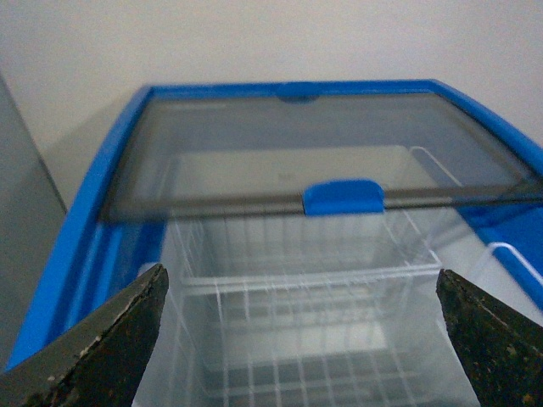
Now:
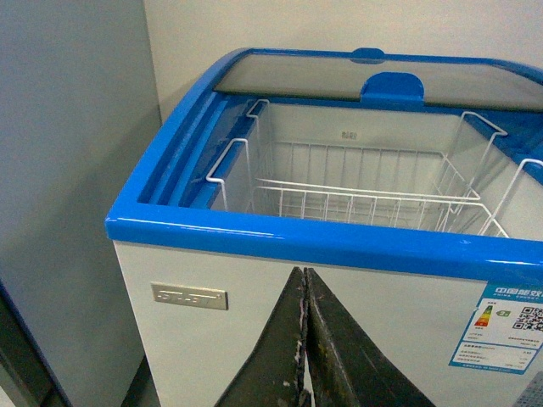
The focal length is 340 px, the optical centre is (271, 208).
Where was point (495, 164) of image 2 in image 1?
[453, 226]
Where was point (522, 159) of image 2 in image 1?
[491, 241]
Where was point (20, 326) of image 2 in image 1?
out of view
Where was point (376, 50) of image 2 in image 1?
[308, 84]
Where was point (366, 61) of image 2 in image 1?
[298, 99]
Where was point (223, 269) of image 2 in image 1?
out of view
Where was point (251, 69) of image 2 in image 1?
[152, 144]
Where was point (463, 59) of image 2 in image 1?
[406, 84]
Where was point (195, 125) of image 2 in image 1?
[74, 310]
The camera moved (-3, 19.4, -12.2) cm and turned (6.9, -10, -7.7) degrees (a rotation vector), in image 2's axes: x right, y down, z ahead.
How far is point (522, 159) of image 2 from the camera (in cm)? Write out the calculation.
Match in image 1: (491, 241)
Lens distortion: small
Corrected for the turn = (491, 241) rotated by (-6.9, 10, 7.7) degrees = (584, 330)
Parallax in y = 330 − 159 = 171 px
Pixels from centre = 330 − 208 = 122 px
Depth = (focal length × move down − pixels from centre × move ahead) ÷ parallax = (340 × 19.4 − 122 × (-12.2)) ÷ 171 = (6596 − (-1488.4)) ÷ 171 = 8084.4 ÷ 171 = 47.3 cm
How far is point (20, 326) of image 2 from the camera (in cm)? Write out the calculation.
Match in image 1: out of view, so can't triangulate
Estimated depth ≈ 49.2 cm
